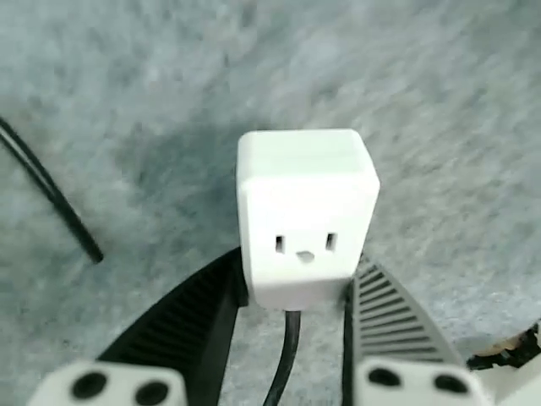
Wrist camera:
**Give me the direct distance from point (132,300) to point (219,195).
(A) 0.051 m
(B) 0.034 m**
A

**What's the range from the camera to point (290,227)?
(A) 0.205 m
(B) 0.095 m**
B

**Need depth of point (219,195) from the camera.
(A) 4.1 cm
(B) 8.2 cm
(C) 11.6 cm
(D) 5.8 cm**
C

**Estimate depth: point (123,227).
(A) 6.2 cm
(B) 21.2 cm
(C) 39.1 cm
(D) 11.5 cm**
D

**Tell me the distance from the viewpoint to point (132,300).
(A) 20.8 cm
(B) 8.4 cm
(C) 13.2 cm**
C

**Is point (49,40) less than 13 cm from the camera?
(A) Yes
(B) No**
A

